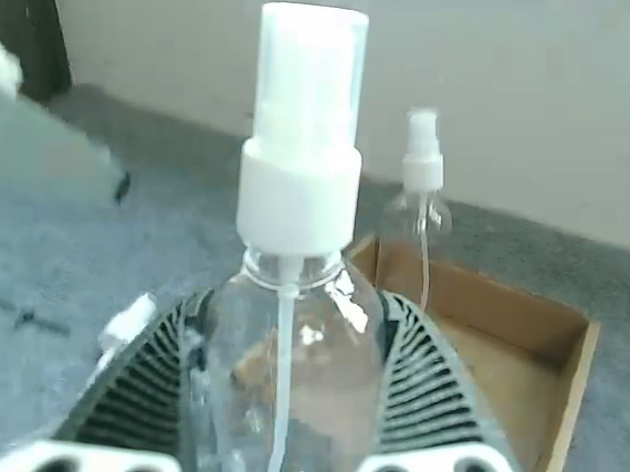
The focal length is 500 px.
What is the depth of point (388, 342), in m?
0.109
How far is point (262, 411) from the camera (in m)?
0.103
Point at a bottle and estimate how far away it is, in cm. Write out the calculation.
Position in the image: (417, 220)
Edge pixels: (392, 200), (450, 215)
Span in the image = √((450 - 392)² + (215 - 200)²) = 60 px
True span ≈ 3.5 cm
Depth = focal length · true span / span in the image = 500 · 3.5 / 60 = 29.2 cm
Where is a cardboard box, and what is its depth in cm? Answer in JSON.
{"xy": [525, 345], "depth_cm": 32.1}
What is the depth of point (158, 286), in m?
0.370
